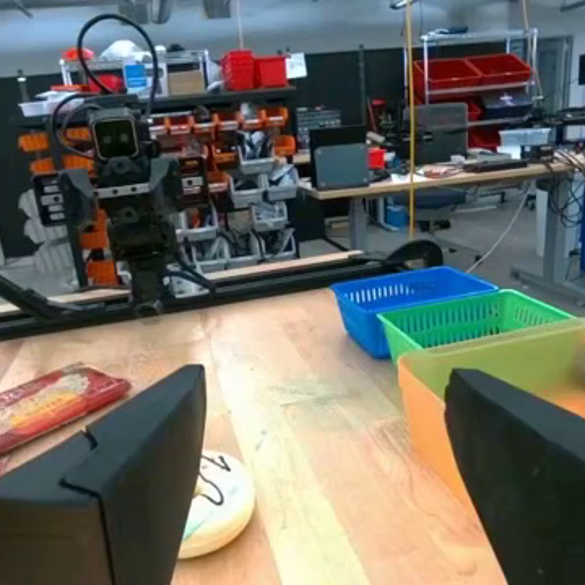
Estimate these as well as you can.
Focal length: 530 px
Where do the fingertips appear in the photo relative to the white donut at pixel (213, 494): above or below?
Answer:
above
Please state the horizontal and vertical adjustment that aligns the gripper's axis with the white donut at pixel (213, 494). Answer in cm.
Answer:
4.8 cm left, then 17.6 cm down
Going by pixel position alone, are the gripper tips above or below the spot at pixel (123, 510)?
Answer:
above
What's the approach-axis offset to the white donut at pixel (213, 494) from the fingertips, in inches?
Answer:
around 6.6 in
